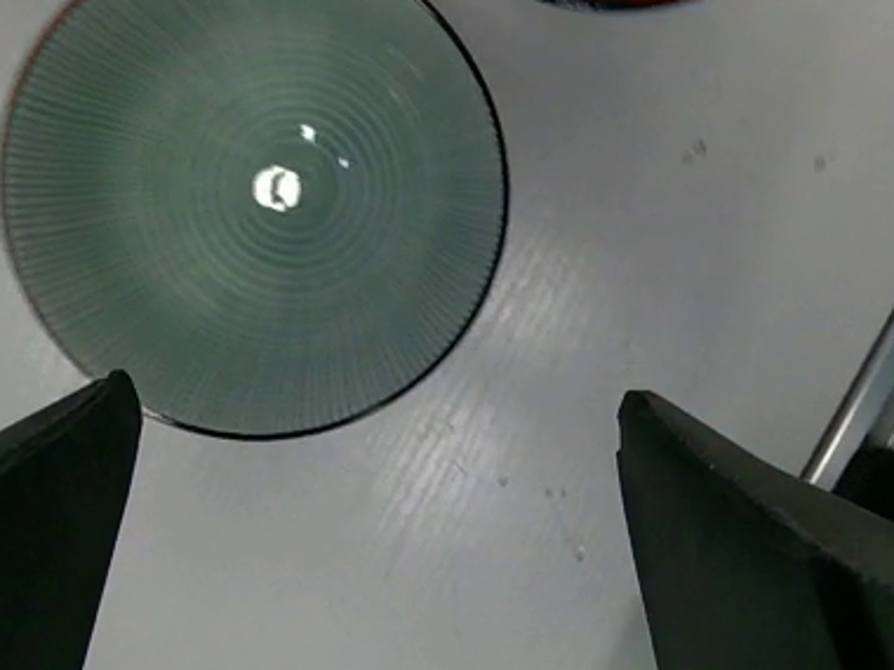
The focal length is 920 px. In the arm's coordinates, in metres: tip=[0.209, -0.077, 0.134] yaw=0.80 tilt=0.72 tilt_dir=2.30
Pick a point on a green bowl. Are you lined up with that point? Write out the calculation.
Green bowl: pixel (252, 184)
Where the gripper would land if lowered vertically: (370, 320)
Gap right in the image ≈ -0.029 m
Gap up in the image ≈ 0.032 m
Image right, in the arm's axes = (cos(yaw), sin(yaw)) = (cos(0.80), sin(0.80)) = (0.697, 0.717)
Image up, in the arm's axes = (-sin(yaw), cos(yaw)) = (-0.717, 0.697)
Move = gap right * image right + gap up * image up = -0.029 * (0.697, 0.717) + 0.032 * (-0.717, 0.697) = (-0.043, 0.002) m
New position = tip + move = (0.209, -0.077) + (-0.043, 0.002) = (0.166, -0.075) m
Length of the move = sqrt((-0.043)^2 + 0.002^2) = 0.043 m
Lined up (within 0.02 m)? 0.043 >= 0.02, so no
